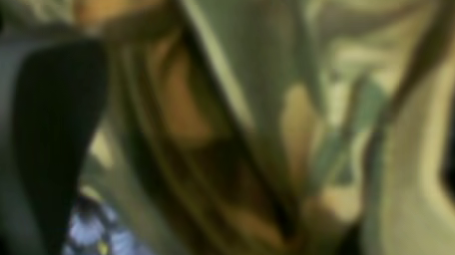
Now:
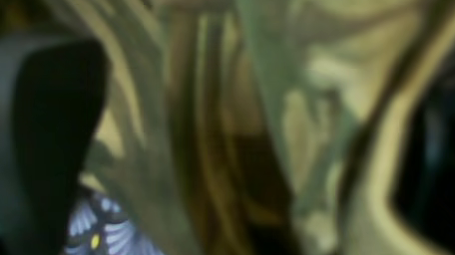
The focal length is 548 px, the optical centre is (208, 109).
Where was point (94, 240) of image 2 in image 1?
[103, 248]
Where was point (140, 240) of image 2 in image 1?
[138, 246]
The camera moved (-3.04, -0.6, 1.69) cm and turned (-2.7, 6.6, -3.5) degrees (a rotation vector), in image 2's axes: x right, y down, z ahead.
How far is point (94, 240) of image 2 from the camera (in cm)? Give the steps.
Match in image 1: (103, 248)
Lens distortion: small
With the camera's turn undone = (103, 248) rotated by (2.7, -6.6, 3.5) degrees = (30, 216)
Disparity in x = 30 - 94 = -64 px
Pixels from centre = 30 - 208 = -178 px
Depth = (focal length × move right - pixels from centre × move ahead) / disparity = (548 × (-3.04) - (-178) × 1.69) / (-64) = (-1665.92 - (-300.82)) / (-64) = -1365.1 / (-64) = 21.3 cm
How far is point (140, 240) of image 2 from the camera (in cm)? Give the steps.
Match in image 1: (138, 246)
Lens distortion: small
With the camera's turn undone = (138, 246) rotated by (2.7, -6.6, 3.5) degrees = (66, 215)
Disparity in x = 66 - 140 = -74 px
Pixels from centre = 66 - 208 = -142 px
Depth = (focal length × move right - pixels from centre × move ahead) / disparity = (548 × (-3.04) - (-142) × 1.69) / (-74) = (-1665.92 - (-239.98)) / (-74) = -1425.94 / (-74) = 19.3 cm
